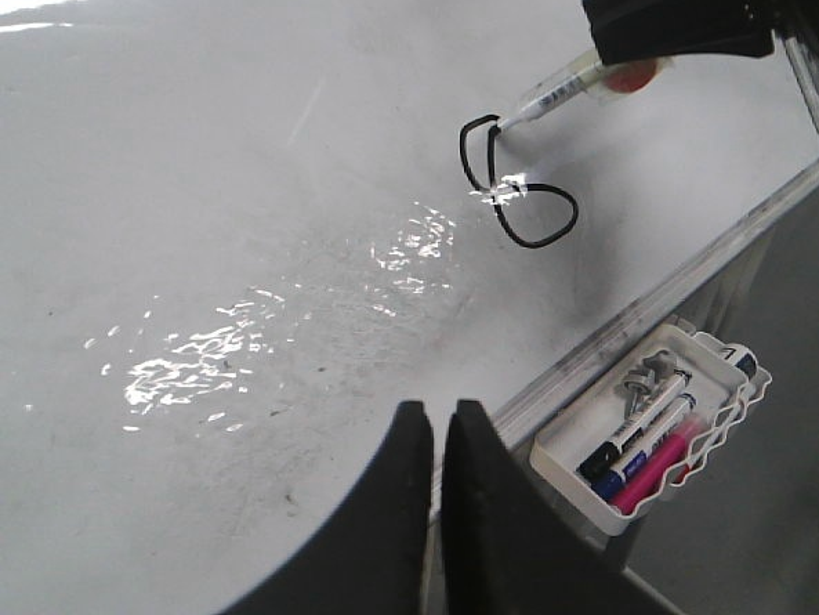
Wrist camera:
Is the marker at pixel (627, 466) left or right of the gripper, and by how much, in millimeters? Around 142 millimeters right.
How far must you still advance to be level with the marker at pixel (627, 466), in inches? Roughly 12.7 inches.
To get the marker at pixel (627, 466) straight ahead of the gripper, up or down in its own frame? Move down.
